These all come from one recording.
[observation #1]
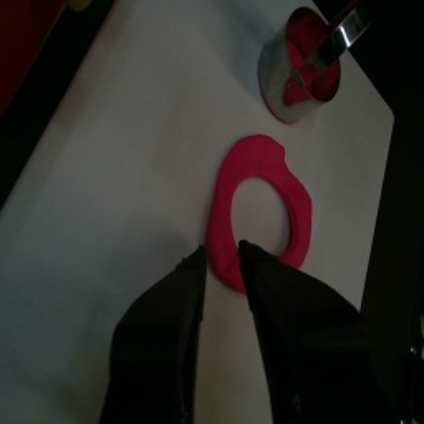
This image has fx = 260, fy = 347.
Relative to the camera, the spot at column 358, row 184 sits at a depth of twenty-eight centimetres.
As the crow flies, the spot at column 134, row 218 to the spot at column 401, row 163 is thirty-four centimetres.
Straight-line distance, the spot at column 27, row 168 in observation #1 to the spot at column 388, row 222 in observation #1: thirty-five centimetres.
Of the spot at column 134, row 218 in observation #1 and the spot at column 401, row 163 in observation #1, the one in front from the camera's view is the spot at column 134, row 218 in observation #1.
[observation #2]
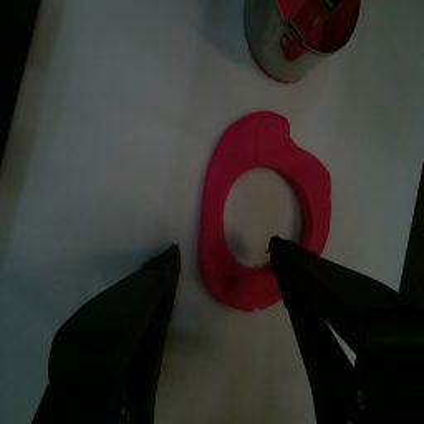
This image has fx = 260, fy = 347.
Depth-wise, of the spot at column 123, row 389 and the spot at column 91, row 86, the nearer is the spot at column 123, row 389.
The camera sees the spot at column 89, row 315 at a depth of eight centimetres.
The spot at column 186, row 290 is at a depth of fifteen centimetres.
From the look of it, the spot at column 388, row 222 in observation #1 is thirty-one centimetres from the camera.
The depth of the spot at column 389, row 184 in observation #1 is thirty-one centimetres.
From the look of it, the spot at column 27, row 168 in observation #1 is fifteen centimetres from the camera.
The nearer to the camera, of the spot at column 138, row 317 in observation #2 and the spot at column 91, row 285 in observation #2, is the spot at column 138, row 317 in observation #2.
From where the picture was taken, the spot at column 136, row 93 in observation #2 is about fourteen centimetres away.
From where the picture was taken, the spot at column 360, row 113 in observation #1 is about thirty centimetres away.
